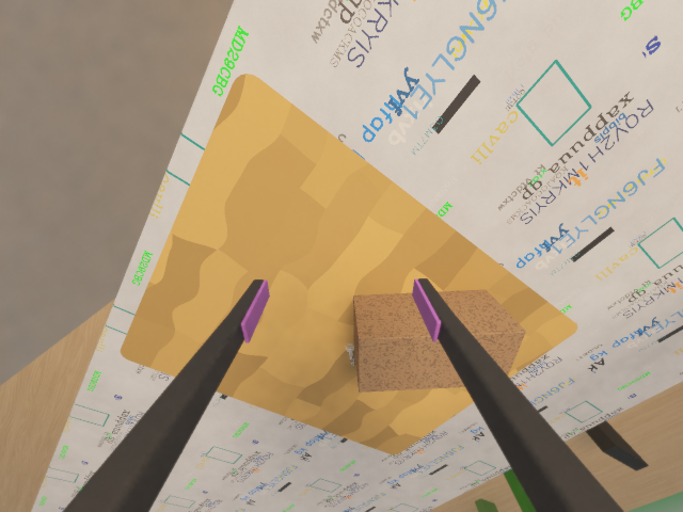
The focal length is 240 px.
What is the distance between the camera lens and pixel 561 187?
21.1 centimetres

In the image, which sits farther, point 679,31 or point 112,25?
point 112,25

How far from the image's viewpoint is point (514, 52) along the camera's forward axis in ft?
0.552

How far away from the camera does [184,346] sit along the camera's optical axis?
281mm

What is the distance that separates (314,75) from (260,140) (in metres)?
0.059

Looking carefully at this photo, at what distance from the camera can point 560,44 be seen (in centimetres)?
16.7

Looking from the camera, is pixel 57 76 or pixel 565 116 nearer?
pixel 565 116

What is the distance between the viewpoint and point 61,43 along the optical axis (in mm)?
329

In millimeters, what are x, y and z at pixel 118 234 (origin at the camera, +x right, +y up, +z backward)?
(-657, 65, -722)

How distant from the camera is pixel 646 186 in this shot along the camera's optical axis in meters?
0.213

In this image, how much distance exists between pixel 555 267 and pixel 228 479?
58.6cm

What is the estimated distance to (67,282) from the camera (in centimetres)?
63.4

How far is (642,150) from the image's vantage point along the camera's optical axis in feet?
0.655

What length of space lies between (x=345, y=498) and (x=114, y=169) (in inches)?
33.41

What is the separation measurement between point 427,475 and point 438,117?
56.5cm

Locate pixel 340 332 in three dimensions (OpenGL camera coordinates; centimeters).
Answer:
(-0.1, -8.7, -27.9)

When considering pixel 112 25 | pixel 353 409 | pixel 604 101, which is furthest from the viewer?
pixel 112 25

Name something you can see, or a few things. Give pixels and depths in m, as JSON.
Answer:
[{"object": "bolt", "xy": [350, 348], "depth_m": 0.279}, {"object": "box", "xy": [410, 346], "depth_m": 0.205}]
